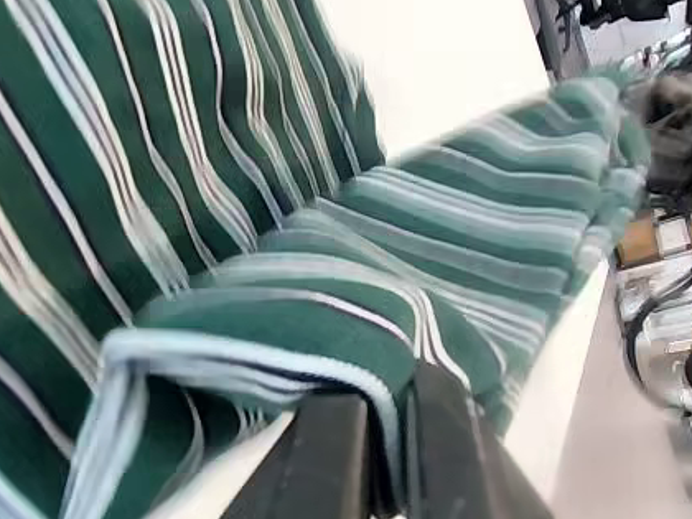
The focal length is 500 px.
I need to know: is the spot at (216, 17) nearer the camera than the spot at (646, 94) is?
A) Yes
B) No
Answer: A) Yes
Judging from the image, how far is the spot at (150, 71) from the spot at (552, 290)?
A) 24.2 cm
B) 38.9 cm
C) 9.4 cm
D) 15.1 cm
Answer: D) 15.1 cm
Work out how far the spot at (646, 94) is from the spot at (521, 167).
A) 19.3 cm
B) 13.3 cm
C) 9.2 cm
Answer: C) 9.2 cm
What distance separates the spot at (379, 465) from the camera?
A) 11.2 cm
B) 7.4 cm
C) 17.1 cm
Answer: B) 7.4 cm
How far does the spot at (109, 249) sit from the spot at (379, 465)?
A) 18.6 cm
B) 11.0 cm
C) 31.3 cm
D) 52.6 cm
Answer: B) 11.0 cm
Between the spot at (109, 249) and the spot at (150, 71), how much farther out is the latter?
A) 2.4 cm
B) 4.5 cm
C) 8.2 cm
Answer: A) 2.4 cm
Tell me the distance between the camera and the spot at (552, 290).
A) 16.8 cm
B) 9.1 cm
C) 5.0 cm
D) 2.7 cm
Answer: A) 16.8 cm
